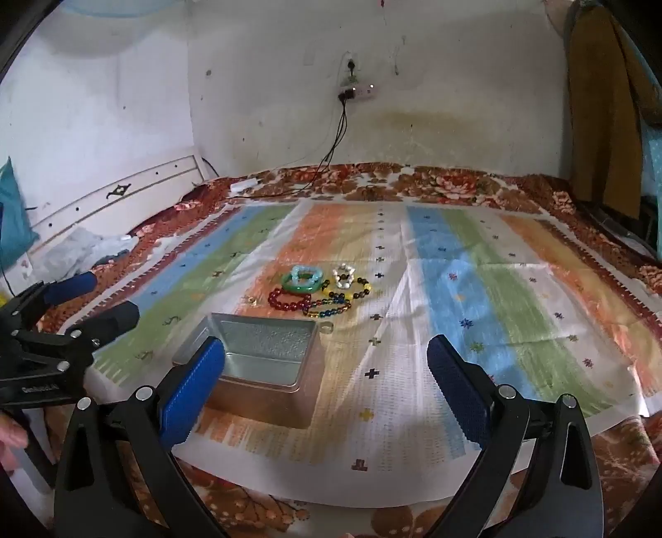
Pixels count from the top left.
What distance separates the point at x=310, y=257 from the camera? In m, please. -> ~0.550 metres
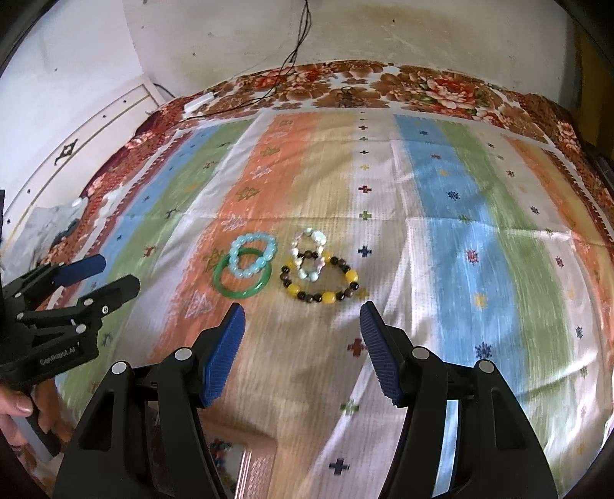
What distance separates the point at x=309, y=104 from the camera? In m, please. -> ~0.610 metres
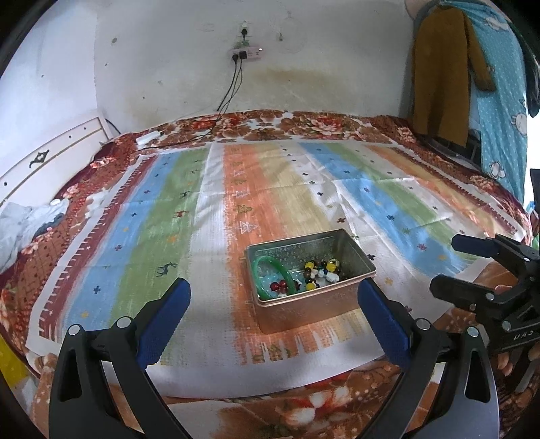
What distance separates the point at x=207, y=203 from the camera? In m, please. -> ~0.457 metres
